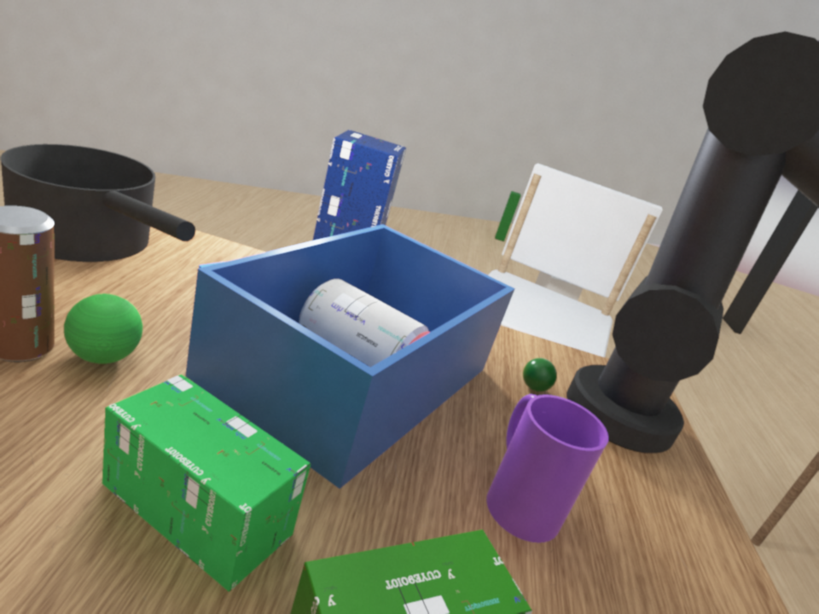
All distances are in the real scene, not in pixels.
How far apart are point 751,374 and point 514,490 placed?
3.083 meters

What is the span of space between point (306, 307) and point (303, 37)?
120.25 inches

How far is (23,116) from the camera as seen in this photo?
293.4cm

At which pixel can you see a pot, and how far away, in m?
[89,211], 0.674 m

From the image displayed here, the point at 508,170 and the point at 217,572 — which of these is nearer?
the point at 217,572

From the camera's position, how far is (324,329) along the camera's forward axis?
2.002 feet

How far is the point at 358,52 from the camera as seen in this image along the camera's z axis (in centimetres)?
336.8

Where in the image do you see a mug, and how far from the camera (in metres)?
(544, 466), 0.461 metres

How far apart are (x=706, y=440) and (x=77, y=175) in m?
2.354

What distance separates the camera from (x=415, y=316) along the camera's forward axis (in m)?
0.759

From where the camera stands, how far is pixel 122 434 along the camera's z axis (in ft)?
1.295

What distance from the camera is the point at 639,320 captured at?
62.0 centimetres

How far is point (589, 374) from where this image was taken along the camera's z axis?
724mm

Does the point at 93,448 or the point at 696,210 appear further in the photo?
the point at 696,210

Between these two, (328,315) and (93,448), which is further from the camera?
(328,315)

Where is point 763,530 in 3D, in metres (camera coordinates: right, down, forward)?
(1.108, 0.700, 1.775)

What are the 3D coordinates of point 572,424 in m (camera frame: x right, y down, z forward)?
(0.148, 0.106, 0.513)

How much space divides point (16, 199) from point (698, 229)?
0.762m

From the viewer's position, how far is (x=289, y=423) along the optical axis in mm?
501
